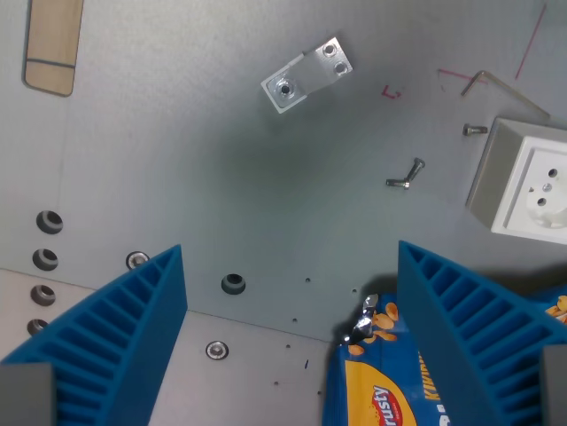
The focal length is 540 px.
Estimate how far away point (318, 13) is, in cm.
29.3
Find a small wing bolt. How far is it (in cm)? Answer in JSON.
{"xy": [414, 169], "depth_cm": 33.1}
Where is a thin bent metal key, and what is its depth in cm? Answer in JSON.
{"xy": [509, 90], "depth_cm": 31.2}
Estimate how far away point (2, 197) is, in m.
0.333
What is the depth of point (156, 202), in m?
0.336
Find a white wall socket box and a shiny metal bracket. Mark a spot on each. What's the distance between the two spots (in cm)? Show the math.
White wall socket box: pixel (532, 182), depth ~ 29.3 cm
Shiny metal bracket: pixel (307, 74), depth ~ 29.2 cm
Difference in the image plane ~ 13.4 cm
Depth difference = 29.3 - 29.2 = 0.1 cm
Distance = sqrt(difference in the image plane**2 + depth difference**2) = sqrt(13.4**2 + 0.1**2) = 13.4 cm
